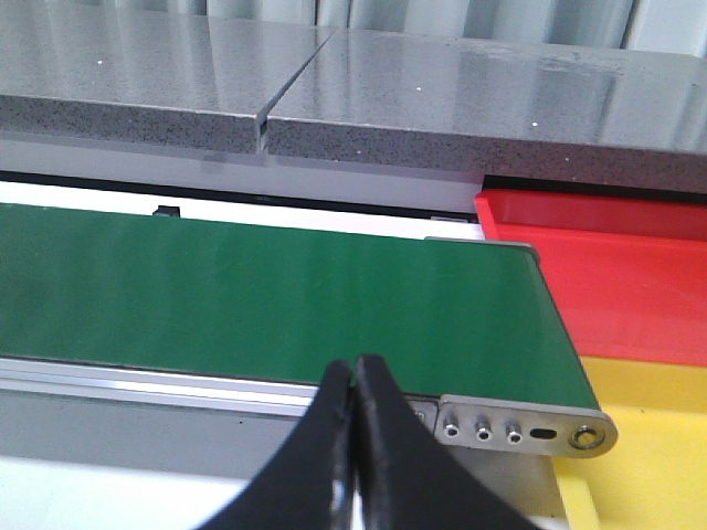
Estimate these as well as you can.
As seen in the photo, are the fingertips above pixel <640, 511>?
Yes.

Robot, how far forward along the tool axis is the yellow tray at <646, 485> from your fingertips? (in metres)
0.136 m.

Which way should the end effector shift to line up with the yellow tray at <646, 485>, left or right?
Right.

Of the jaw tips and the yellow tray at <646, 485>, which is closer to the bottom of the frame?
The yellow tray at <646, 485>.

